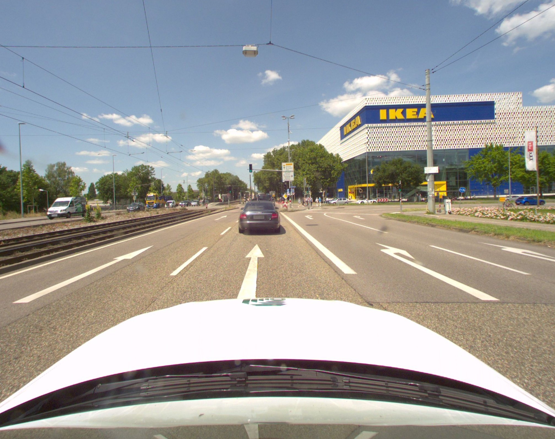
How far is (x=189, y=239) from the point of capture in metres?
10.2

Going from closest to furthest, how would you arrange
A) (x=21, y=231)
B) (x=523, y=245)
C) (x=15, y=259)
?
(x=15, y=259) → (x=523, y=245) → (x=21, y=231)

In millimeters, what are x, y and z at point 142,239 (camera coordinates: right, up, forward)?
(-5354, -747, 10243)

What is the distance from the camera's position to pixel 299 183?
78.0 m

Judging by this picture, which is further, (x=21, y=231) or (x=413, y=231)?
(x=21, y=231)

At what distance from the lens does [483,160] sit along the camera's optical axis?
68856 millimetres

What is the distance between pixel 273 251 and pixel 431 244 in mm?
5060

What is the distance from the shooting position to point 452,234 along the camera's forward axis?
11.2 m

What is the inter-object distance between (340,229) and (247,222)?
4.73 metres

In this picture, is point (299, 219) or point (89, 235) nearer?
point (89, 235)

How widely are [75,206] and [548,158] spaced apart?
98440mm

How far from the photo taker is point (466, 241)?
30.9 feet

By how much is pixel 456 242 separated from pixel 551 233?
3.36 meters

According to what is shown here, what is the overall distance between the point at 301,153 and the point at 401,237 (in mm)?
70648

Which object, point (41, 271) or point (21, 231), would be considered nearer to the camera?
point (41, 271)

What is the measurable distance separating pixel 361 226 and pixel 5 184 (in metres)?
77.4

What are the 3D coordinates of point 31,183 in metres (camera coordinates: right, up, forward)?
(-35.20, 5.00, 35.49)

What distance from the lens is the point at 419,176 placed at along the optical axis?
217 ft

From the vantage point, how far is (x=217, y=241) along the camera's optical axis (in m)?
9.46

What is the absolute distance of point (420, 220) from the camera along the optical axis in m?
16.0

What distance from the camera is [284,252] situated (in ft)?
24.8

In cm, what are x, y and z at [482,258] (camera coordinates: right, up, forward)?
(490, -89, 687)

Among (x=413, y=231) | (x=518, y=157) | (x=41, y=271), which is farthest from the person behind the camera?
(x=518, y=157)
